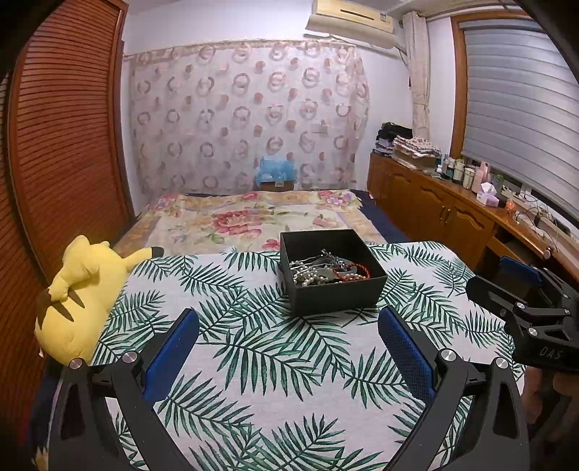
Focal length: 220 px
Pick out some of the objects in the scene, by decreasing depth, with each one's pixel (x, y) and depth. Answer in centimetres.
blue plastic bag: [268, 170], 198.7 cm
patterned curtain: [204, 117], 165.4 cm
wooden cabinet: [432, 205], 133.6 cm
floral blanket: [180, 224], 108.6 cm
wooden cabinet: [468, 231], 103.5 cm
black box: [346, 244], 38.1 cm
floral blanket: [262, 386], 20.4 cm

